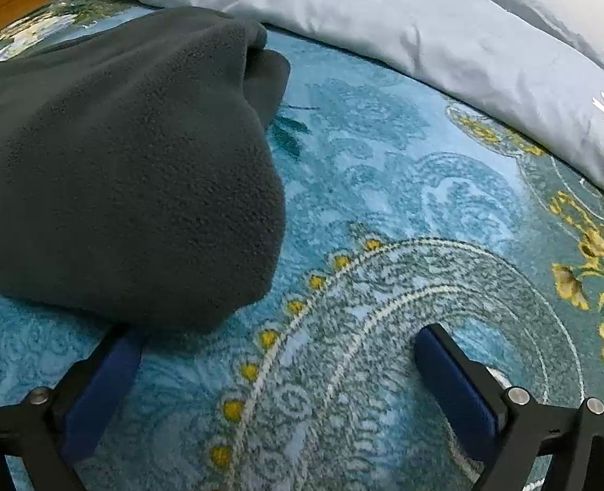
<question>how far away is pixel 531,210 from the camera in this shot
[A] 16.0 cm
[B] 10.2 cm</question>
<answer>A</answer>
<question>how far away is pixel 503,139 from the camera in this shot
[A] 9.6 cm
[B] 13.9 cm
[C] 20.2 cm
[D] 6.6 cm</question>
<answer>C</answer>
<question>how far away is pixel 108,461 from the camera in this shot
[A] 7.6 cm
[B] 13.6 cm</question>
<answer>A</answer>
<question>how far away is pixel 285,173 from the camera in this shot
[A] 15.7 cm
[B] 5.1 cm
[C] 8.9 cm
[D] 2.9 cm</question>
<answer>A</answer>
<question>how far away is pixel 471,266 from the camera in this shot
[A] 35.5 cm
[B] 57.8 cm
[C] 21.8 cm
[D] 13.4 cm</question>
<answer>D</answer>
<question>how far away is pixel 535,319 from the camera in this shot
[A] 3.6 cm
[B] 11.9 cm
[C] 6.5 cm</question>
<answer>B</answer>
